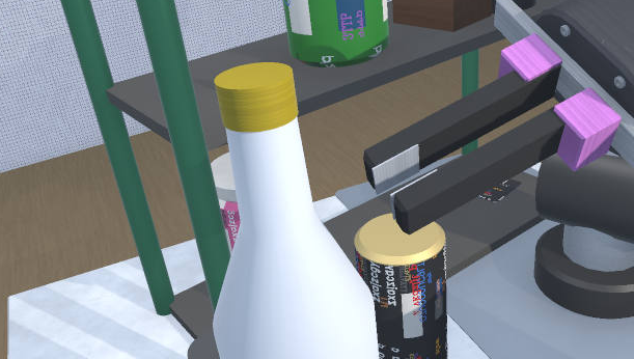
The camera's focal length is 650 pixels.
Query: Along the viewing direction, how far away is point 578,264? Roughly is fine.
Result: 0.54 m
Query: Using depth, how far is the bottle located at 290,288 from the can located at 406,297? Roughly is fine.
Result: 0.20 m
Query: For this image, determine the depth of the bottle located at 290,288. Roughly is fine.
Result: 0.27 m
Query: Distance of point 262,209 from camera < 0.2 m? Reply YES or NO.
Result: NO
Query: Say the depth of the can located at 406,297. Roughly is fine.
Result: 0.45 m
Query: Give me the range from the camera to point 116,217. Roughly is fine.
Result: 2.60 m
